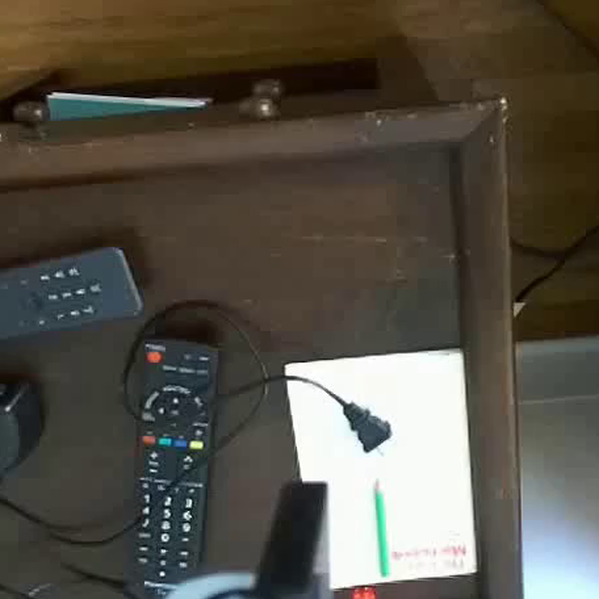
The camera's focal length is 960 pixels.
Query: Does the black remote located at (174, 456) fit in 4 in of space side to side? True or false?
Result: True
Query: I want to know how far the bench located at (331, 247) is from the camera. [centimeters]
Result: Around 63.4 cm
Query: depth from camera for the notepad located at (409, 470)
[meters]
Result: Around 0.703 m
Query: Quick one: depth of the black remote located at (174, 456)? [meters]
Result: Around 0.670 m
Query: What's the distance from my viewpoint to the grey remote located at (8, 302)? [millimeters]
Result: Around 618 mm
